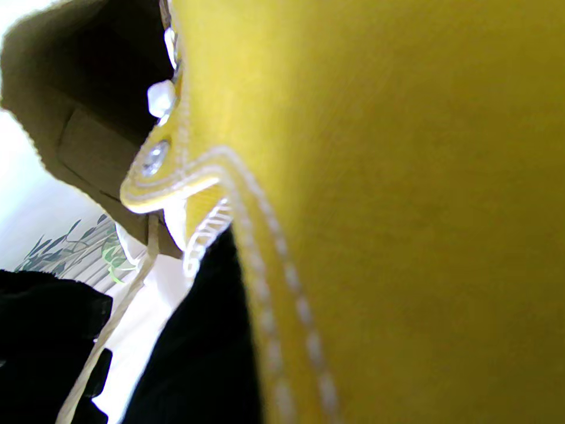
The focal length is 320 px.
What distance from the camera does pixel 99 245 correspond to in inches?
25.07

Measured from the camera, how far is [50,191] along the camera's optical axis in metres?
0.781

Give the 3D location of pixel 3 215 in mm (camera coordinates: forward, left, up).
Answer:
(775, 640, -8)

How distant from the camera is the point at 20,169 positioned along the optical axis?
2.620 feet

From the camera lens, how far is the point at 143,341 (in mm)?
513

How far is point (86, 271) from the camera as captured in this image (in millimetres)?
611

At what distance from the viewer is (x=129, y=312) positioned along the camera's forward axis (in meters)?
0.536

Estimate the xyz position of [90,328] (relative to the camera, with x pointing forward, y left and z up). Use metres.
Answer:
(0.144, 0.083, -0.051)

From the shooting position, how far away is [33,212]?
770 millimetres

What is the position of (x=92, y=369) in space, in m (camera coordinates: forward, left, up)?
(0.137, 0.078, -0.065)

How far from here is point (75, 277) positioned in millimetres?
608

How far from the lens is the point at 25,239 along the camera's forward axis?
752mm
